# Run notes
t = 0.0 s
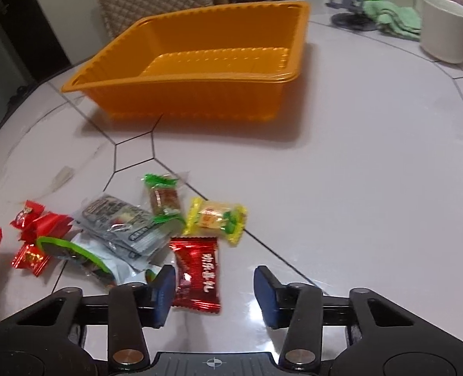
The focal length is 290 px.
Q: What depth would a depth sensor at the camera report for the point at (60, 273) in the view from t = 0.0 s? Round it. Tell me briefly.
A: Somewhere near 22 cm.
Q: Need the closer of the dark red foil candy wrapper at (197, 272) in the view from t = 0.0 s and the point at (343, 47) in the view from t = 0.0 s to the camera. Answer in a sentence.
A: The dark red foil candy wrapper at (197, 272) in the view from t = 0.0 s is in front.
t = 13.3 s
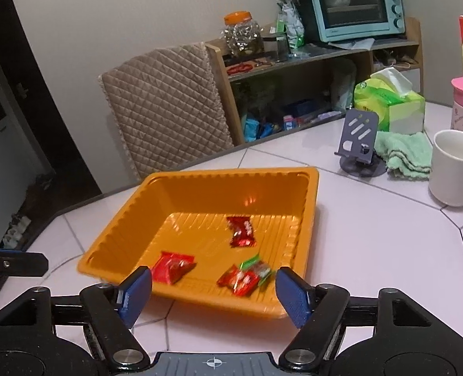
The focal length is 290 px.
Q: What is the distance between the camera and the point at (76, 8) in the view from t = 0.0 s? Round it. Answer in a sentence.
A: It's about 104 cm away.
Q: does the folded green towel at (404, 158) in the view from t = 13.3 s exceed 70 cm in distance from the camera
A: nope
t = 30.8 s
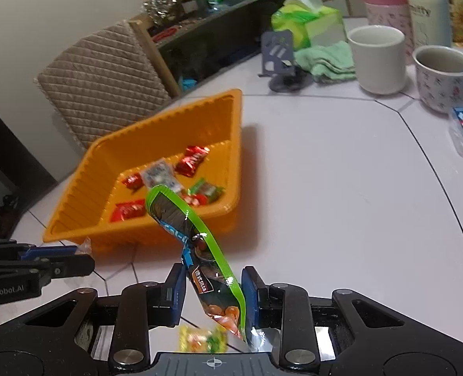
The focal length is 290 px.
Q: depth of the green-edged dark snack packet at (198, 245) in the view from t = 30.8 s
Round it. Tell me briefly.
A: 14 cm, roughly.
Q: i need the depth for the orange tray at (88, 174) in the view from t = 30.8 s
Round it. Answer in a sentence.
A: The orange tray at (88, 174) in the view from t = 30.8 s sits about 43 cm away.
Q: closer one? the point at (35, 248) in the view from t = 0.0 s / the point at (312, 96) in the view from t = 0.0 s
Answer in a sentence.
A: That would be the point at (35, 248) in the view from t = 0.0 s.
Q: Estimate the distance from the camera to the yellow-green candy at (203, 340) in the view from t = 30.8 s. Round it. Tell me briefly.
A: 23 cm.
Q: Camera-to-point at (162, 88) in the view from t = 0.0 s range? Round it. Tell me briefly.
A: Roughly 28 cm.
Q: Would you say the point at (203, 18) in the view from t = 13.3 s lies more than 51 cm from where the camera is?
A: yep
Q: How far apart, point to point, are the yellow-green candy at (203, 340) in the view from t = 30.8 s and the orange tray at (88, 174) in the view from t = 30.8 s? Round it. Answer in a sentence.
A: They're about 32 cm apart.
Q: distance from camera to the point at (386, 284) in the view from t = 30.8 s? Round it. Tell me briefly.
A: Roughly 22 cm from the viewpoint.
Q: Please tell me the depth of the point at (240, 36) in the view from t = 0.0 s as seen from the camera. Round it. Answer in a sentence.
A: The depth is 38 cm.
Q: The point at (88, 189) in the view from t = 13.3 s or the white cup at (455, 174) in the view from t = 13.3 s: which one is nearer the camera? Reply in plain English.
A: Looks like the white cup at (455, 174) in the view from t = 13.3 s.
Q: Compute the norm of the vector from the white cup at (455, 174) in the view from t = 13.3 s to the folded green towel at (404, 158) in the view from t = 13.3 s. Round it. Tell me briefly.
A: About 10 cm apart.
